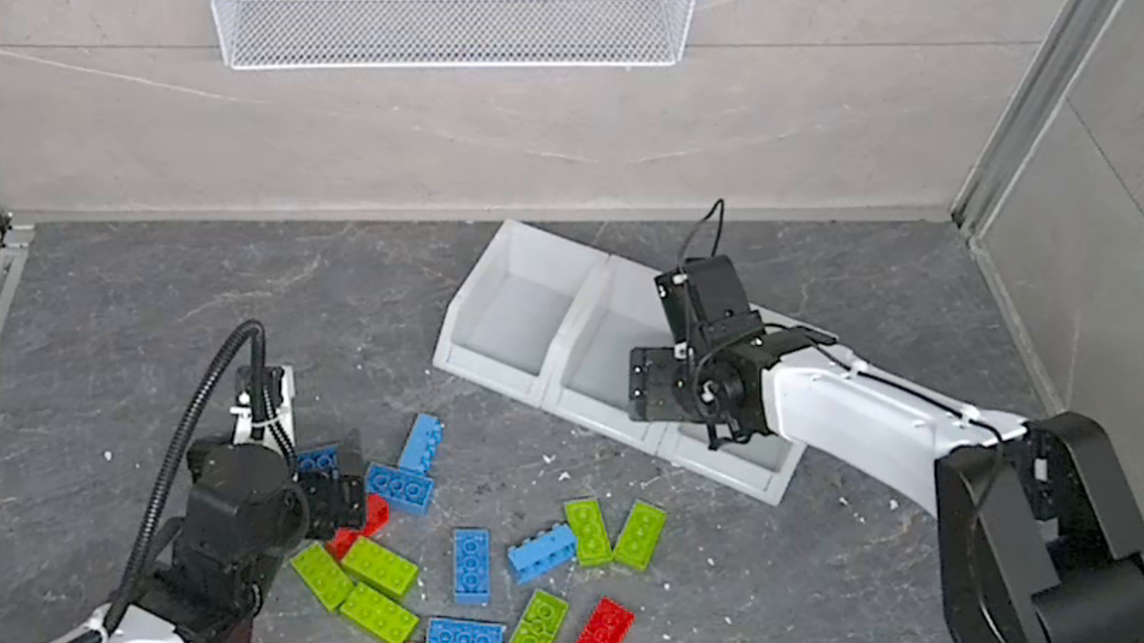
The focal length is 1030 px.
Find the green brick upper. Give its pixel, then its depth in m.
(389, 570), 0.929 m
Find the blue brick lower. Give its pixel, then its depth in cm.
(478, 640), 88.6 cm
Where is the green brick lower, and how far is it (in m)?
(378, 612), 0.905 m
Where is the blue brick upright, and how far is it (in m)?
(420, 452), 0.992 m
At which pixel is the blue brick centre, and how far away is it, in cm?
(471, 563), 92.9 cm
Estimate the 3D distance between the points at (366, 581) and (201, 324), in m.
0.366
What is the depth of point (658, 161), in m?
1.213
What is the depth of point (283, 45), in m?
0.978
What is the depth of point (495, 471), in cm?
101.5
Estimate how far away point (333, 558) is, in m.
0.941
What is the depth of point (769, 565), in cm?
95.2
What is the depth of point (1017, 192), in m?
1.212
